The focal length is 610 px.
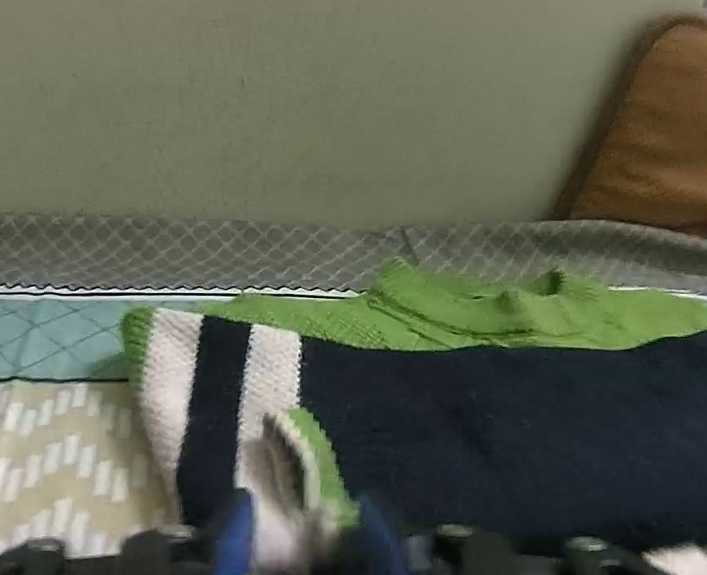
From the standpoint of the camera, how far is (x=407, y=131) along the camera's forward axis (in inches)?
16.28

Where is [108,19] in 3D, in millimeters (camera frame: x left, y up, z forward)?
(144, 169, 324)

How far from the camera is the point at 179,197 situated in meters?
0.395

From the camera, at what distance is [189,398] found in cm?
22.1

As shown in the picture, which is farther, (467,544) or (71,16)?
(71,16)

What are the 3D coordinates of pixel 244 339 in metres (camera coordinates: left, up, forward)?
(0.046, -0.022, 0.254)

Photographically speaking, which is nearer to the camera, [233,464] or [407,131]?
[233,464]

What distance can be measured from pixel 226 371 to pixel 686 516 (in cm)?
19.0

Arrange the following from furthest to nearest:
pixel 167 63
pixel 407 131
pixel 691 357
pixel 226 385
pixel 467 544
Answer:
pixel 407 131
pixel 167 63
pixel 691 357
pixel 226 385
pixel 467 544

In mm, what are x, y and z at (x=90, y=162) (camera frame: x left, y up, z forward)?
(169, 86, 365)

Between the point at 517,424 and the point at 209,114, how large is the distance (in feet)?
0.890

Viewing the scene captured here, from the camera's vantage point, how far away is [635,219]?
46.6 cm

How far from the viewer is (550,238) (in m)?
0.447

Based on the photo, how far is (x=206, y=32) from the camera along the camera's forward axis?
1.136 feet

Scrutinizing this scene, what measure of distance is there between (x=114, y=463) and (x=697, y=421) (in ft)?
0.835

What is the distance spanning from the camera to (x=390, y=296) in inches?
13.01

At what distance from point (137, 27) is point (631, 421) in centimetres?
34.3

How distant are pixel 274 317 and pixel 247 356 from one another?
0.044 m

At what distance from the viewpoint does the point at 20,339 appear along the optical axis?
26.6 cm

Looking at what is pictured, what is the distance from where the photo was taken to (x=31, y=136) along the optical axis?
344 millimetres

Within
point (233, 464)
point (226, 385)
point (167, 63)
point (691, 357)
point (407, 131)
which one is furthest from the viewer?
point (407, 131)

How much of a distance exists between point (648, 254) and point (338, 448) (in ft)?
1.202
